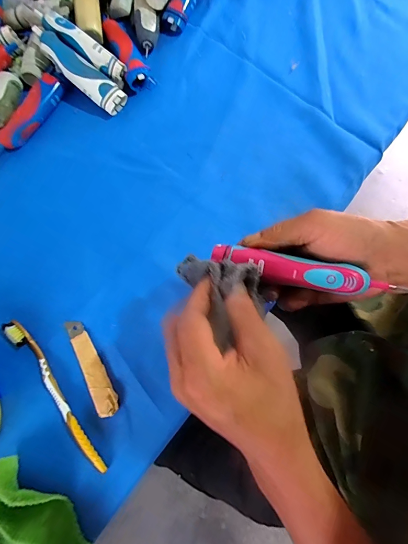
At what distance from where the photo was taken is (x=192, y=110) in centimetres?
42.2

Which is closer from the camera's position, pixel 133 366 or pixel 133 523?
pixel 133 366

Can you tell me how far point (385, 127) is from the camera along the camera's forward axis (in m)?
0.403

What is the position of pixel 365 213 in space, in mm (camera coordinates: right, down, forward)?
(533, -194, 1047)

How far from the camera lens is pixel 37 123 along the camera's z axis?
42.5 cm

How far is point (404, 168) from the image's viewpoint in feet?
3.469

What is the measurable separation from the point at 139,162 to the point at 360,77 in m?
0.318

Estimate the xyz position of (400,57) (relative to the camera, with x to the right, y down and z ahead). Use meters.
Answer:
(0.268, -0.292, 0.433)

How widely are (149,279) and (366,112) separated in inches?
13.76

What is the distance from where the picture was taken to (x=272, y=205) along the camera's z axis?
0.379 m

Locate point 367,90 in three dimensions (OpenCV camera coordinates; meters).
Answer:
(0.217, -0.240, 0.421)

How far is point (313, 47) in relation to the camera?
1.427 feet

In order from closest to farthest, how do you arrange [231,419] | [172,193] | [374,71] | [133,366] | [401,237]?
1. [231,419]
2. [401,237]
3. [133,366]
4. [172,193]
5. [374,71]

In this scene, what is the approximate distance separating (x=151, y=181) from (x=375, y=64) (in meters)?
0.346

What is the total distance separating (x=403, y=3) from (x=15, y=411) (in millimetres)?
725

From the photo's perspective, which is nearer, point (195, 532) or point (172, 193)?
point (172, 193)

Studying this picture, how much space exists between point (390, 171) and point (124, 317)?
3.516 ft

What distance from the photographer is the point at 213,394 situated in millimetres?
196

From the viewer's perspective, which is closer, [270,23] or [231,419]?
[231,419]

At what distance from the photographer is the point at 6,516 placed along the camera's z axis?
28.8cm

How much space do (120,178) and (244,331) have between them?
0.886ft

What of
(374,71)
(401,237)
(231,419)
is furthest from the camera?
(374,71)

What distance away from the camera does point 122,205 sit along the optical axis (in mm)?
389
